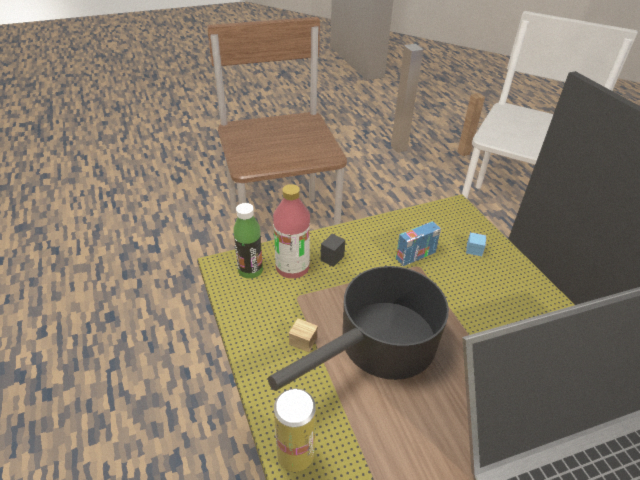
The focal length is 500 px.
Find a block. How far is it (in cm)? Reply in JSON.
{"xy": [332, 250], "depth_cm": 98.3}
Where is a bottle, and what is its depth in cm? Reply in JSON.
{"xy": [248, 242], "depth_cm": 91.8}
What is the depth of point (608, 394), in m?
0.738
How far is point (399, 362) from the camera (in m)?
0.784
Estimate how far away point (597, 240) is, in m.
1.135
